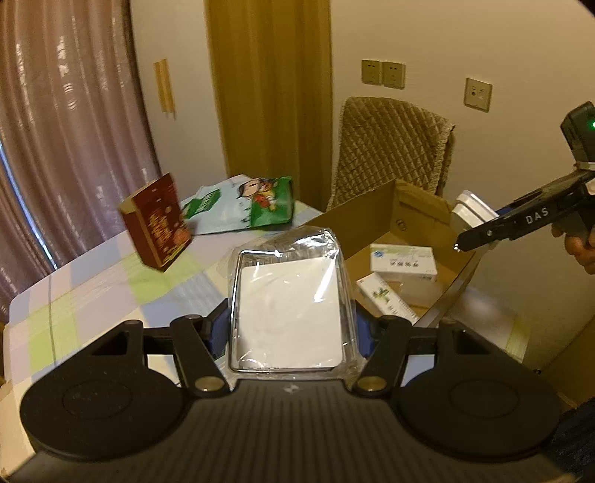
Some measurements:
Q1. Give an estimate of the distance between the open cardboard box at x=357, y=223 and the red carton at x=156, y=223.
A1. Around 14.2 in.

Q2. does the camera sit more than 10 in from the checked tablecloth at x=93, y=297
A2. Yes.

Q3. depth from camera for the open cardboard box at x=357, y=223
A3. Around 18.6 in.

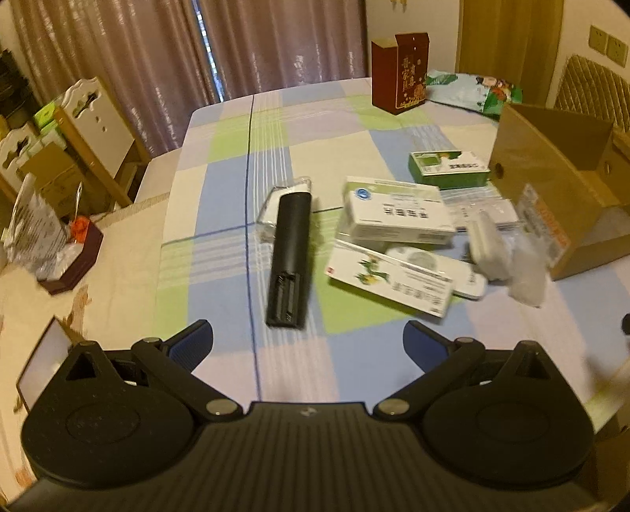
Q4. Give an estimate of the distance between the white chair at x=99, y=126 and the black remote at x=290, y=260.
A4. Around 40.8 in.

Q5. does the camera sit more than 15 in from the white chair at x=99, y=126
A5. Yes.

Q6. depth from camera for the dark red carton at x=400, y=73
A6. Around 17.8 in.

